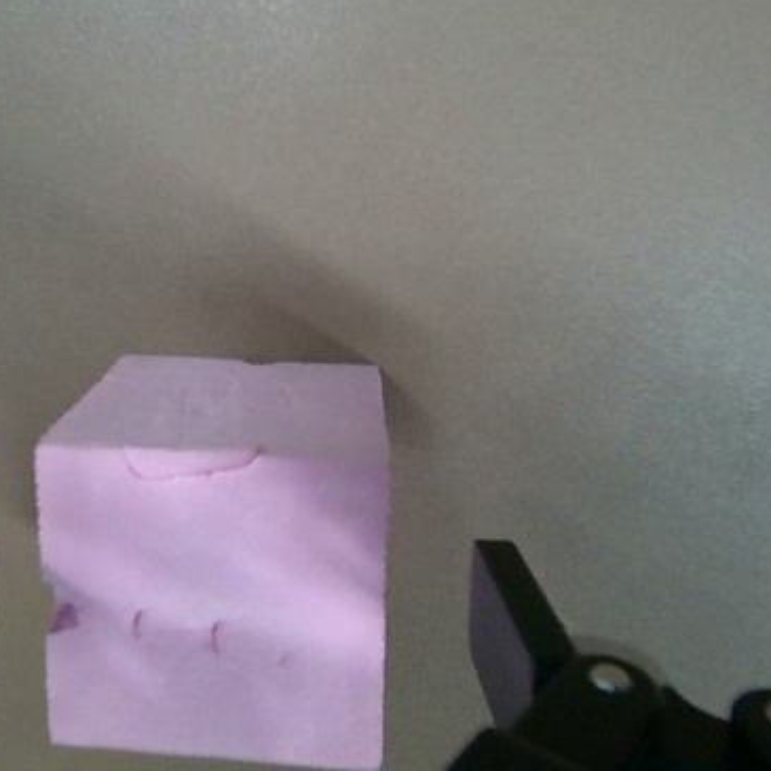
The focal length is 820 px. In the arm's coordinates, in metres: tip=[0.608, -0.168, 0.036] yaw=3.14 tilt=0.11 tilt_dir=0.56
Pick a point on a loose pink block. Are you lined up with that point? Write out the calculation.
Loose pink block: at (218, 581)
Spot straight below the gripper: (231, 582)
Offset right in the picture ~ 0.002 m
Offset up in the picture ~ 0.011 m
Picture right, in the arm's axes = (cos(yaw), sin(yaw)) = (cos(3.14), sin(3.14)) = (-1.000, 0.002)
Picture up, in the arm's axes = (-sin(yaw), cos(yaw)) = (-0.002, -1.000)
Move = offset right * picture right + offset up * picture up = 0.002 * (-1.000, 0.002) + 0.011 * (-0.002, -1.000) = (-0.002, -0.011) m
Goal = tip + move = (0.608, -0.168) + (-0.002, -0.011) = (0.606, -0.179) m
Distance to move = sqrt((-0.002)**2 + (-0.011)**2) = 0.011 m
Lined up (within 0.02 m)? 0.011 < 0.02, so yes
